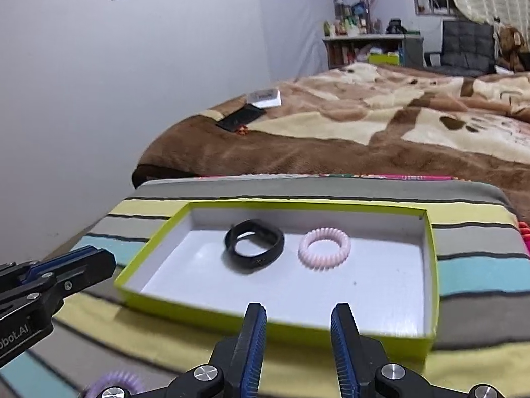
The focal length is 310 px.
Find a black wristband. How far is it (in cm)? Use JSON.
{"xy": [271, 235], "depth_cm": 31.6}
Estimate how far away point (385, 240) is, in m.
0.304
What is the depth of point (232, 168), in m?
0.698
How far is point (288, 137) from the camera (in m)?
0.789
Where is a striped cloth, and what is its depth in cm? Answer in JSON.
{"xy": [498, 330], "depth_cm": 19.5}
